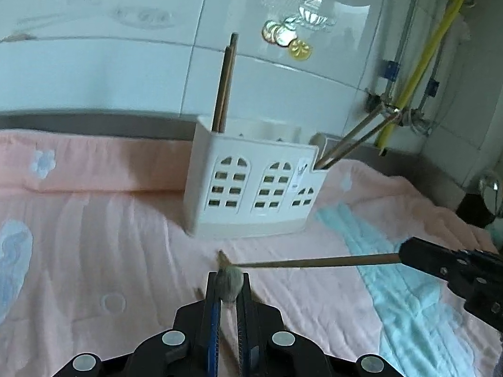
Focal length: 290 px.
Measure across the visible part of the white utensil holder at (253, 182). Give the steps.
True span ≈ 15.9 cm
Edge pixels: (249, 236), (262, 121)
Span in pixels = √((262 - 249)² + (236 - 121)²) = 116 px
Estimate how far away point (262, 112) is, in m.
0.472
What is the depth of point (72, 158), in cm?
36.7
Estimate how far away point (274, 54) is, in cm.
41.4
